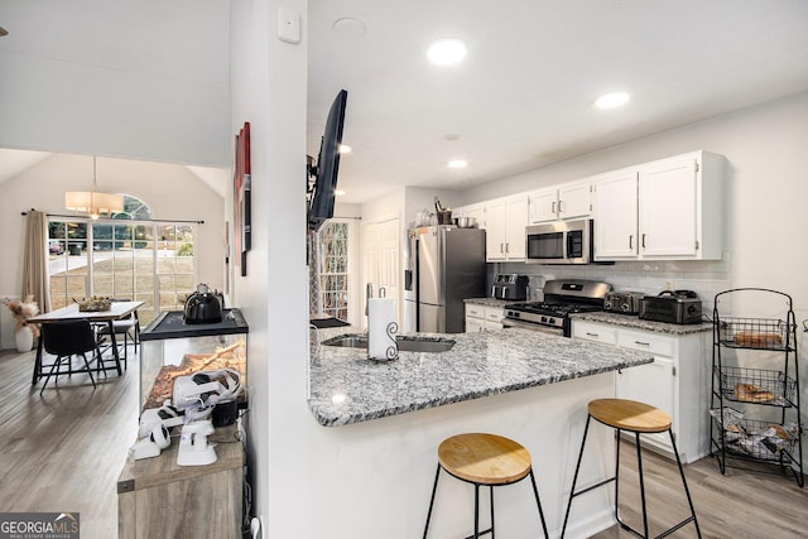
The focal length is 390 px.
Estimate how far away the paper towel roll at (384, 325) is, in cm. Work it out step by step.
Edges: (382, 297), (382, 360)
True size ≈ 26.8 cm
Size in pixels = 360 − 297 = 63 px
Distance = focal length × true size / size in pixels = 390 × 26.8 / 63 = 165.9 cm
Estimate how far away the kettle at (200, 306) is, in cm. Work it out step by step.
Edges: (203, 283), (203, 324)
True size ≈ 19.5 cm
Size in pixels = 324 − 283 = 41 px
Distance = focal length × true size / size in pixels = 390 × 19.5 / 41 = 185.5 cm
